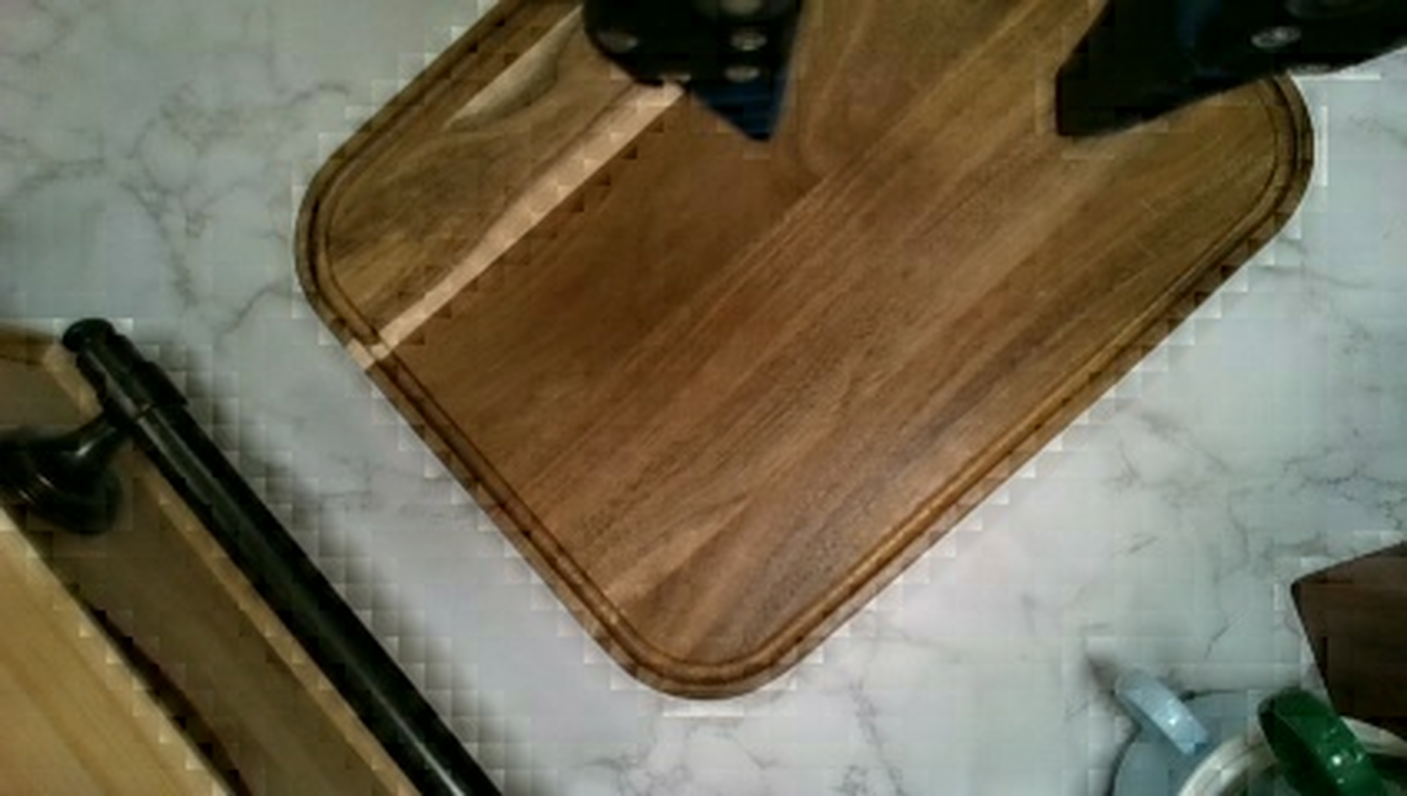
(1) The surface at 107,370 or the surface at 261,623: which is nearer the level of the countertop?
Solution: the surface at 261,623
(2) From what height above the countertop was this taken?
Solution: 46.3 centimeters
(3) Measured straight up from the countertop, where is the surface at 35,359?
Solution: 2.9 centimeters
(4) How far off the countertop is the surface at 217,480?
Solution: 8.6 centimeters
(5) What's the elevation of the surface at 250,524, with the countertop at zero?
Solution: 8.8 centimeters
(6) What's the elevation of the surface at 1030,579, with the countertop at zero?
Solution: 0.0 centimeters
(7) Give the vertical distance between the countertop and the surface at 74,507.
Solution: 9.3 centimeters
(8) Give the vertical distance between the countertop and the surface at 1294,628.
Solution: 0.0 centimeters
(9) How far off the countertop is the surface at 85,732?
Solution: 13.4 centimeters
